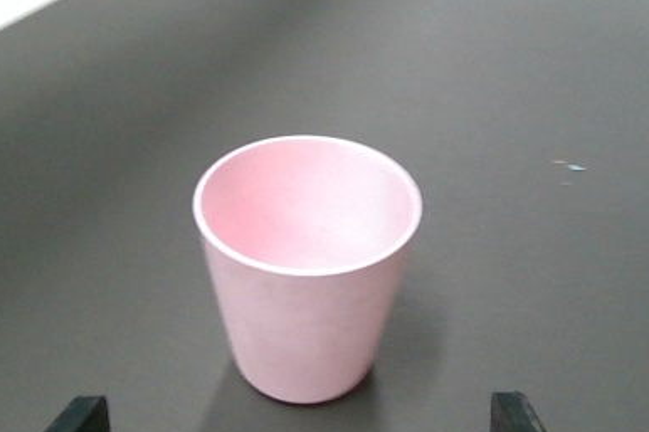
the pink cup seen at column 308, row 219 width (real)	7 centimeters
